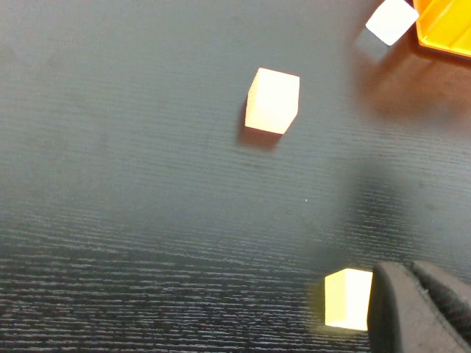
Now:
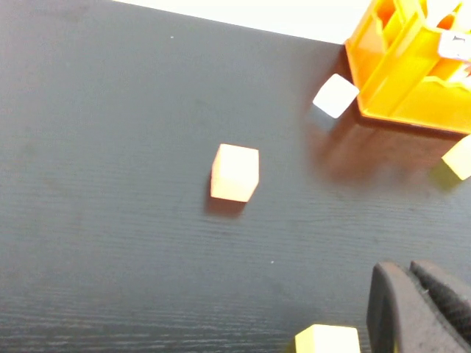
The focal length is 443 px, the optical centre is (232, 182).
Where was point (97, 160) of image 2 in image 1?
[125, 78]
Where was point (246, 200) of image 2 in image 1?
[283, 132]
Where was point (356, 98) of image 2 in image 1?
[415, 24]
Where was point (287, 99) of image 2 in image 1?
[336, 21]
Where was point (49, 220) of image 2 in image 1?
[74, 139]
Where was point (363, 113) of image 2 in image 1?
[422, 42]
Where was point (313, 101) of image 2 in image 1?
[366, 24]
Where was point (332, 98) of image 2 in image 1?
[388, 21]
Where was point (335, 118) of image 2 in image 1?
[389, 45]
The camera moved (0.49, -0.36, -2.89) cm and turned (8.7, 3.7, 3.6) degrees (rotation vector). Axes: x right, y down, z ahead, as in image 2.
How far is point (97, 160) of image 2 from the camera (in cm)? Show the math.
In image 1: (125, 78)
Lens distortion: small
Without the rotation = (125, 78) rotated by (-8.7, -3.7, -3.6) degrees = (93, 154)
Disparity in y = 154 − 160 = -6 px, too small to triangulate
Depth by eye ≈ 42.8 cm
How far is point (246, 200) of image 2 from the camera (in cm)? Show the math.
In image 1: (283, 132)
Lens distortion: small
Without the rotation = (283, 132) rotated by (-8.7, -3.7, -3.6) degrees = (253, 197)
Disparity in x = 253 − 246 = 7 px, too small to triangulate
Depth by eye ≈ 44.0 cm
